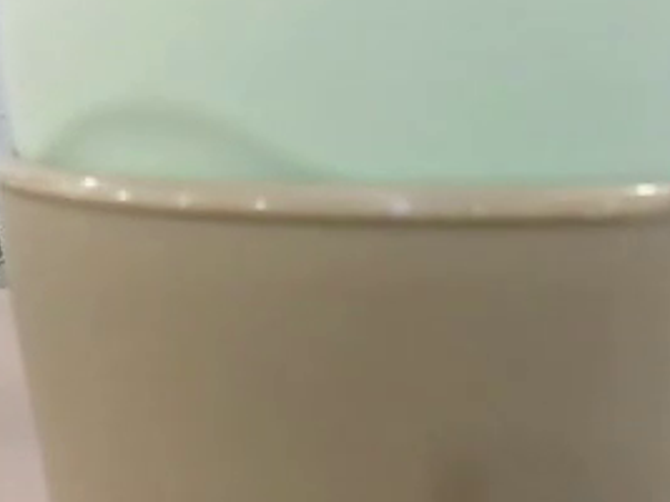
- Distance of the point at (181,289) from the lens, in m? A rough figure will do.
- Somewhere near 0.06 metres.
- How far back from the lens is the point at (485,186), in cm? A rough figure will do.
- Approximately 6 centimetres.
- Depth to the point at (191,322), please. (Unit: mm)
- Roughly 64 millimetres.
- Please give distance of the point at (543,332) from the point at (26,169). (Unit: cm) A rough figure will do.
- Somewhere around 4 centimetres.
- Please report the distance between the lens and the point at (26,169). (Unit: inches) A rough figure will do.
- Somewhere near 3 inches.
